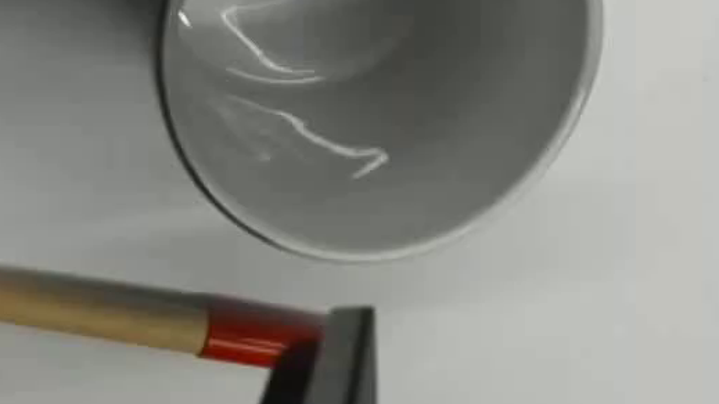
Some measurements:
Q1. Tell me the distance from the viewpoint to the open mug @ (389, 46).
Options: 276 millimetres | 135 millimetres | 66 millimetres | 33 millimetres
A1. 276 millimetres

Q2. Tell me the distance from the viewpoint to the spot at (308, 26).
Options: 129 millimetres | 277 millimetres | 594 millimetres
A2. 277 millimetres

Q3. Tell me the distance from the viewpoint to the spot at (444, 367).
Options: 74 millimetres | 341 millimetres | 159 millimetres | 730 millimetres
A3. 341 millimetres

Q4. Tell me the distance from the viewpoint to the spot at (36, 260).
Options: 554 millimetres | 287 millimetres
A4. 287 millimetres

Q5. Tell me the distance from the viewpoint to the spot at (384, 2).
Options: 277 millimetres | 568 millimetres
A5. 277 millimetres

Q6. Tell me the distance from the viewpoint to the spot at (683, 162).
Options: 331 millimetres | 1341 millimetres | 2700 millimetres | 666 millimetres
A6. 331 millimetres

